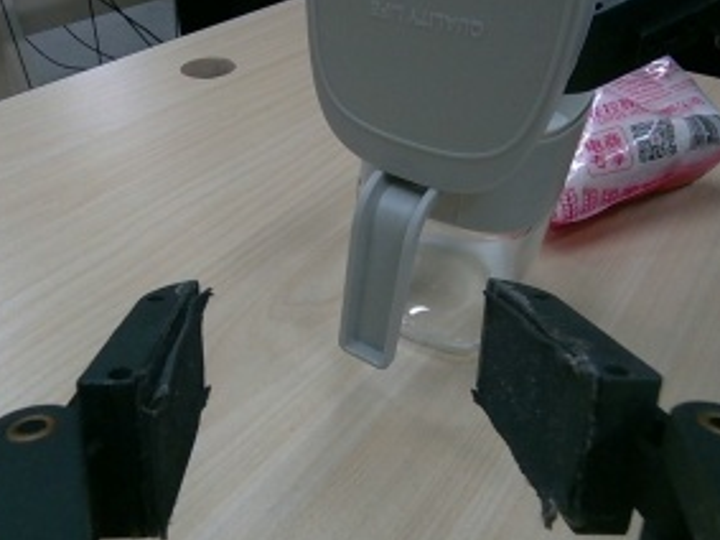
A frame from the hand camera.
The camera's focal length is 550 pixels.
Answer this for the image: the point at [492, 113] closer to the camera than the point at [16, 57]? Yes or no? yes
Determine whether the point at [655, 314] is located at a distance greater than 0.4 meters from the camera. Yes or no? no
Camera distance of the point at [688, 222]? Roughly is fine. about 0.34 meters
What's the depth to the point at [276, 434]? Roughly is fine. about 0.21 meters
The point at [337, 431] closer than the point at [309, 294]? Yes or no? yes
